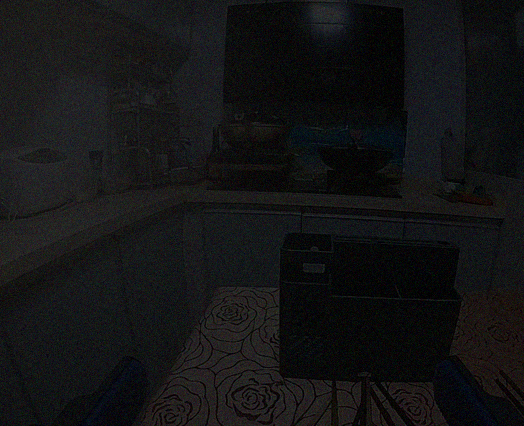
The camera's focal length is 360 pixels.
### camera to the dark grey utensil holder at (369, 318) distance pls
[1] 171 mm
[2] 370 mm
[2] 370 mm

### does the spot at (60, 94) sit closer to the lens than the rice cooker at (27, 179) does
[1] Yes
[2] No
[2] No

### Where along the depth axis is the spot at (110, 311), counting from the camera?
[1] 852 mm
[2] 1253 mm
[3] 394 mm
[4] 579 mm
[1] 852 mm

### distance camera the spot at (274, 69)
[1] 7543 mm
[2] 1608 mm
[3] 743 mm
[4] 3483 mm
[2] 1608 mm

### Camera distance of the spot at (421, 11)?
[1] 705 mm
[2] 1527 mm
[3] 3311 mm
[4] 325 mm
[2] 1527 mm

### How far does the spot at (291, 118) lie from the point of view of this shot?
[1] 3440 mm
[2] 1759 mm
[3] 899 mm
[2] 1759 mm

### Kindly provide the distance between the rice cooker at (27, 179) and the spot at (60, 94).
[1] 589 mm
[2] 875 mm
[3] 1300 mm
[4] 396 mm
[4] 396 mm

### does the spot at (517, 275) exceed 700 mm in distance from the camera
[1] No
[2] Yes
[2] Yes

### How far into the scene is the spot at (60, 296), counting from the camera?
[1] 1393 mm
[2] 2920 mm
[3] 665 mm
[3] 665 mm

